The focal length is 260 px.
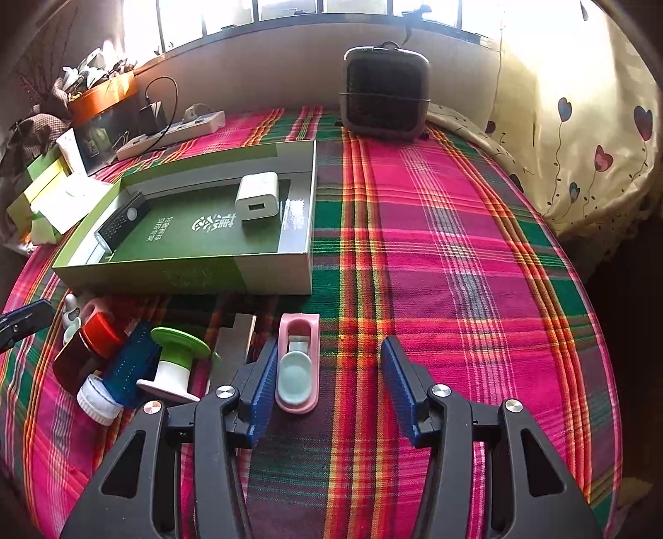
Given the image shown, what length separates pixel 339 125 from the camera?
34.8 cm

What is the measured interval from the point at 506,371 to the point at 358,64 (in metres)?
0.350

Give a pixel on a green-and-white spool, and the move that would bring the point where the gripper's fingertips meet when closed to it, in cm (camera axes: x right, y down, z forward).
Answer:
(175, 360), offset (-7.3, 0.2, -3.0)

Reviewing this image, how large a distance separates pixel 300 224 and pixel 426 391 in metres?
0.146

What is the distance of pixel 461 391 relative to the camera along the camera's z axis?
0.357 feet

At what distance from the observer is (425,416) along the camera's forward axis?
0.069 metres

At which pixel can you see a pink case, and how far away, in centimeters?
[296, 373], 10.6 centimeters

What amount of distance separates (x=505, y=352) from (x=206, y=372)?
0.169 meters

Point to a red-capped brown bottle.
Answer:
(89, 339)

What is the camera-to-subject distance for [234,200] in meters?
0.212

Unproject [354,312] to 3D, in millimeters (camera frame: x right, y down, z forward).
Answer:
(14, 19, 141)

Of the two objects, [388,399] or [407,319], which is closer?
[388,399]

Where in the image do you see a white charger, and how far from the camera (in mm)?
(256,195), 178 mm

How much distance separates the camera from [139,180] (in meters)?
0.221

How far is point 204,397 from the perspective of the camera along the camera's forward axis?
0.070 meters

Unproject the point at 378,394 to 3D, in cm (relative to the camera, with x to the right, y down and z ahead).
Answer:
(2.3, 5.6, 11.2)

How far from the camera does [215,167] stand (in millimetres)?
222

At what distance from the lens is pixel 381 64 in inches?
8.94

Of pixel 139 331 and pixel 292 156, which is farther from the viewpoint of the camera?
pixel 292 156

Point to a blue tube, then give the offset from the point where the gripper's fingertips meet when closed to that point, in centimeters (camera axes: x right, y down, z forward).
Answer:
(124, 369), offset (-11.9, 1.6, -2.6)

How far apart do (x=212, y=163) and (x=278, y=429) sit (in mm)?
239

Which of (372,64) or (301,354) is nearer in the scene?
(301,354)

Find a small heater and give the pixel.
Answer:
(383, 95)
